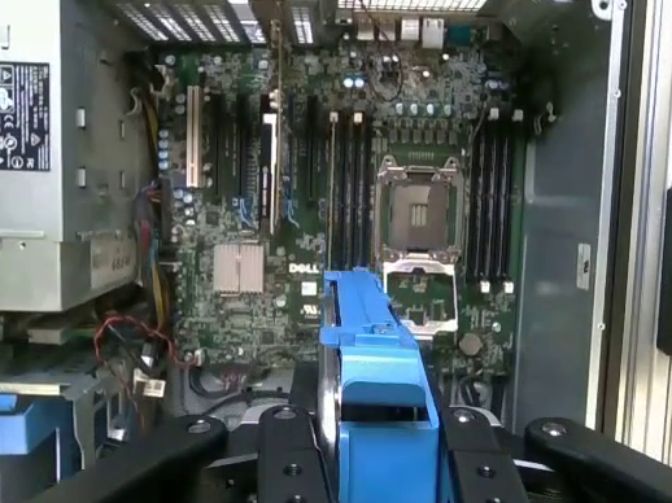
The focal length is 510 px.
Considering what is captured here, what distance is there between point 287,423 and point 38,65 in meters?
0.29

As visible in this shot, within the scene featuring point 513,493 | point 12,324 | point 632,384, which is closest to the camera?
point 513,493

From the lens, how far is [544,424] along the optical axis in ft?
0.38

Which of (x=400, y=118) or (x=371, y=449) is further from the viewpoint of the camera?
(x=400, y=118)

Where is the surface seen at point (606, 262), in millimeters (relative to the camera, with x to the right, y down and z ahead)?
(165, 7, 315)

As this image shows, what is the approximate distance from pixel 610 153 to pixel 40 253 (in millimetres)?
350

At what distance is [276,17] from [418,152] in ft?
0.54

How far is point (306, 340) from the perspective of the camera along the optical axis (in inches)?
18.36

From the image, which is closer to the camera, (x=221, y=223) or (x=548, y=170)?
(x=548, y=170)

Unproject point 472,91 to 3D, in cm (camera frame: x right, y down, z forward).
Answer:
(11.8, -13.9, 44.1)

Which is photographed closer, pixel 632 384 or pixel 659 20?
pixel 659 20

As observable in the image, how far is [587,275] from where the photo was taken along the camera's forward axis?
343 millimetres

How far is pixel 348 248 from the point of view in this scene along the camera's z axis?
1.484 ft

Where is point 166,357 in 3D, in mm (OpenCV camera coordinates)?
(-144, 90, 436)

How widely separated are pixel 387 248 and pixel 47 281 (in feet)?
0.87

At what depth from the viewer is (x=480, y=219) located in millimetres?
453

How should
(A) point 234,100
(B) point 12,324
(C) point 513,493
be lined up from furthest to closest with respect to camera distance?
1. (A) point 234,100
2. (B) point 12,324
3. (C) point 513,493

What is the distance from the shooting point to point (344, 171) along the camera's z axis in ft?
1.46

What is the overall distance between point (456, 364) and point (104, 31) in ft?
1.29

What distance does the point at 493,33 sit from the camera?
41.5 centimetres

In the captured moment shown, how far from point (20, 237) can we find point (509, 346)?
1.302 ft

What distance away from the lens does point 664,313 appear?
0.49 m

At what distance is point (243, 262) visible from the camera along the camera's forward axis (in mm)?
450
